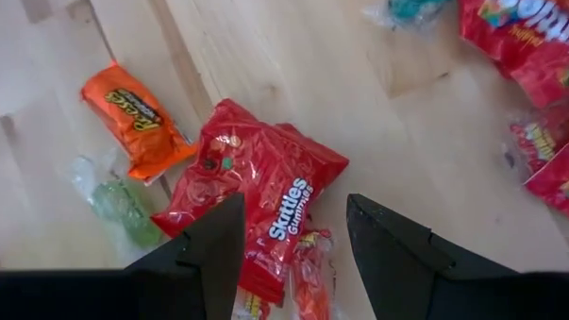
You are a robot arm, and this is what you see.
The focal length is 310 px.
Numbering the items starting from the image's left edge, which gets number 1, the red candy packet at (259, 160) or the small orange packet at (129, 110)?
the small orange packet
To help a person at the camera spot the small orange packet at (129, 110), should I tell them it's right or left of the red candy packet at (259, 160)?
left
